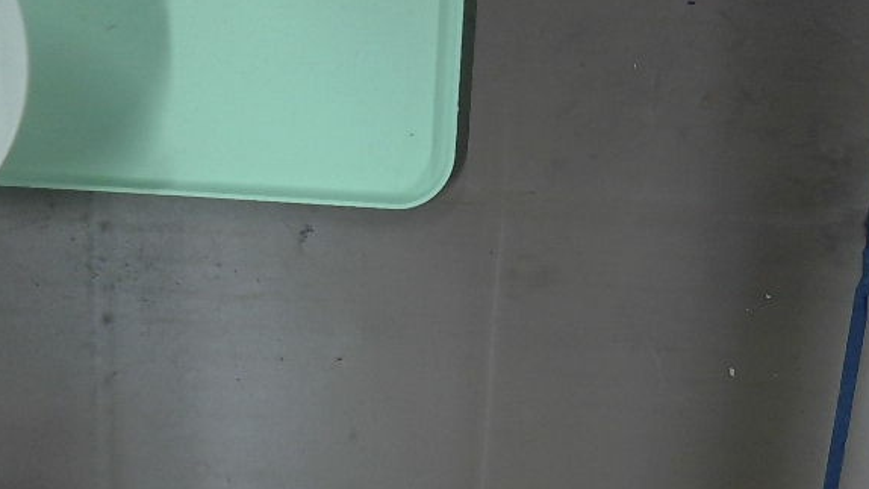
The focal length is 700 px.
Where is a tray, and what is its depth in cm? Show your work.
Location: (286, 79)
Edge pixels: (31, 66), (457, 84)
Span in the image = sqrt((457 - 31)^2 + (84 - 66)^2) = 426 px
Real span: about 25.7 cm
Distance = focal length * real span / span in the image = 700 * 25.7 / 426 = 42.2 cm
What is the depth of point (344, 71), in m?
0.423
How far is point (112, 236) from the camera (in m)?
0.442
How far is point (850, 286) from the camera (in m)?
0.445
